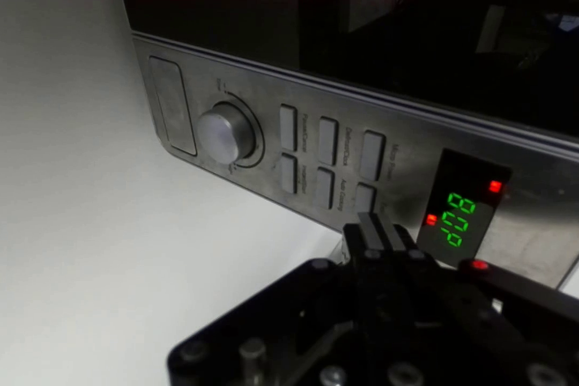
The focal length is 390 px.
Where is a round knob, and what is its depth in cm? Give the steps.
Location: (224, 127)
Opposite edges: (213, 107), (238, 160)
Span in pixels = √((238 − 213)² + (160 − 107)²) = 59 px
Actual span ≈ 2.9 cm
Depth = focal length × actual span ÷ span in pixels = 390 × 2.9 ÷ 59 = 19.2 cm
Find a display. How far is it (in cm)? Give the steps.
Location: (470, 183)
Opposite edges: (429, 200), (490, 220)
Span in pixels = √((490 − 429)² + (220 − 200)²) = 64 px
Actual span ≈ 2.4 cm
Depth = focal length × actual span ÷ span in pixels = 390 × 2.4 ÷ 64 = 14.6 cm
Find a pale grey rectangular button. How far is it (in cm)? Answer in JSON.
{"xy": [375, 140], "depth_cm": 16.1}
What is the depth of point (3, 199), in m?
0.208
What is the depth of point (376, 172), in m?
0.170
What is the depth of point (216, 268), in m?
0.413
